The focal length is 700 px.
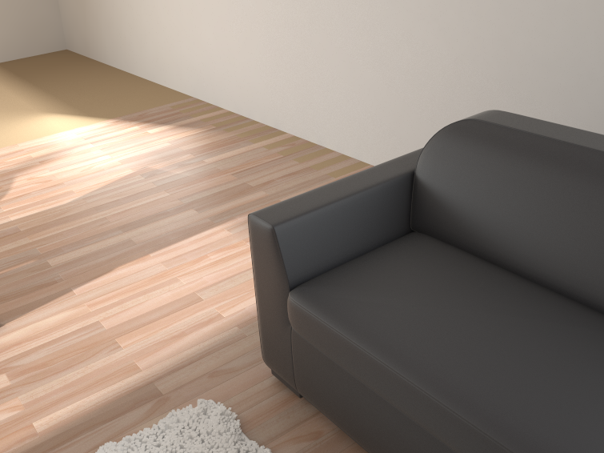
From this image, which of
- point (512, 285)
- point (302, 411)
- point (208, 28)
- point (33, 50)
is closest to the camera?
point (512, 285)

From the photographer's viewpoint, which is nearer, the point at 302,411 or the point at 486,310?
the point at 486,310

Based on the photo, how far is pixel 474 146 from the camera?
239 cm

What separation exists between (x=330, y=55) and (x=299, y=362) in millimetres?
2431

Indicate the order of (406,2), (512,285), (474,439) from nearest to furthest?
(474,439) < (512,285) < (406,2)

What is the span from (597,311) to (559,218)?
0.89 feet

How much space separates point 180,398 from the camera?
2558 millimetres

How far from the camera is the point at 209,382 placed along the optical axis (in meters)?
2.62

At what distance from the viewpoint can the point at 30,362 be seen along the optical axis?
2781 mm

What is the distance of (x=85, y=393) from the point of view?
261cm

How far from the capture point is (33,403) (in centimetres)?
257

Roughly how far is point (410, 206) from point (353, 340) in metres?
0.70

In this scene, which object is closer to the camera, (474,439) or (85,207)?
(474,439)

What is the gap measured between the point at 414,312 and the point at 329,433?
552 millimetres

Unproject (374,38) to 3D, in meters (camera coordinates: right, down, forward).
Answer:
(0.41, -1.06, 3.92)

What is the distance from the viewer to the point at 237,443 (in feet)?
7.58

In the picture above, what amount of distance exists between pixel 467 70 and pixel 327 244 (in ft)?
5.16

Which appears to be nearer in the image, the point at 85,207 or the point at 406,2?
the point at 406,2

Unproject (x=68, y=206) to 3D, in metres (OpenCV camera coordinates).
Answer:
(-1.36, -0.12, 4.07)

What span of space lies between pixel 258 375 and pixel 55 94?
4.61 m

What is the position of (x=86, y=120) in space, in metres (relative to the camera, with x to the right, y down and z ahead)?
(-1.74, -0.85, 5.55)

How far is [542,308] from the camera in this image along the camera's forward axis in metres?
2.07

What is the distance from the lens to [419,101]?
3812mm
